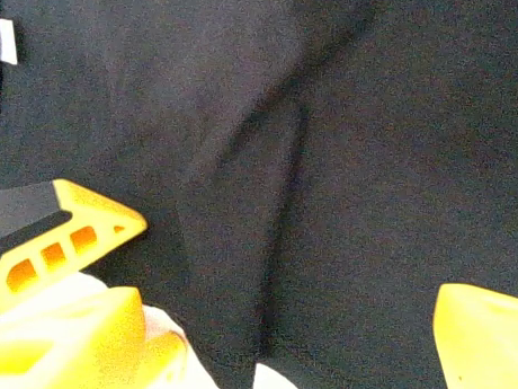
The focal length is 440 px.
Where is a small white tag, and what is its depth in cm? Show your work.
Pixel: (1, 25)
Edge pixels: (1, 20), (8, 62)
Span in pixels = sqrt((8 - 1)^2 + (62 - 20)^2) = 43 px
Physical span: about 2.6 cm
Distance = focal length * physical span / span in pixels = 440 * 2.6 / 43 = 26.6 cm
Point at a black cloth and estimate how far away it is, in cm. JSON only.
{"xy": [357, 85], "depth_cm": 15.4}
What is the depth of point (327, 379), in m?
0.169
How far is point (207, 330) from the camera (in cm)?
19.1
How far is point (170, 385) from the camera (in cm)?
20.6
